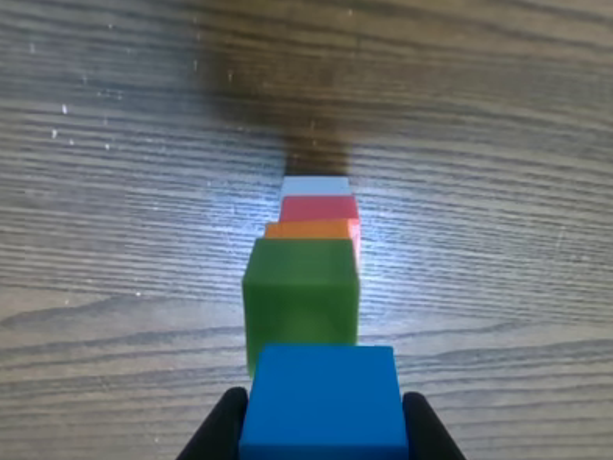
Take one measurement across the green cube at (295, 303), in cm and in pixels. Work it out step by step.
True size: about 2.5 cm
Edge pixels: (245, 307), (357, 299)
Apparent size = sqrt((357 - 245)^2 + (307 - 299)^2) = 112 px
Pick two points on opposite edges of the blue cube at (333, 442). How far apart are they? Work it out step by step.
True size: about 2.4 cm
Edge pixels: (240, 442), (406, 442)
Apparent size = 406 - 240 = 166 px
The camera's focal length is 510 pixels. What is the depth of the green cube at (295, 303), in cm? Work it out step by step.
Distance = focal length * true size / apparent size = 510 * 2.5 / 112 = 11.4 cm
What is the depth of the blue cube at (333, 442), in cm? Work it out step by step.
Distance = focal length * true size / apparent size = 510 * 2.4 / 166 = 7.4 cm
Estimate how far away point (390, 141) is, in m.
0.20
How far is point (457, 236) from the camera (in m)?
0.22
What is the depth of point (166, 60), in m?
0.19
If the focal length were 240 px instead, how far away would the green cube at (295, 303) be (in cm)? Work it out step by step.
Distance = focal length * true size / apparent size = 240 * 2.5 / 112 = 5.4 cm
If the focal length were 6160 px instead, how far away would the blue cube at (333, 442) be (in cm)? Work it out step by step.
Distance = focal length * true size / apparent size = 6160 * 2.4 / 166 = 89.1 cm
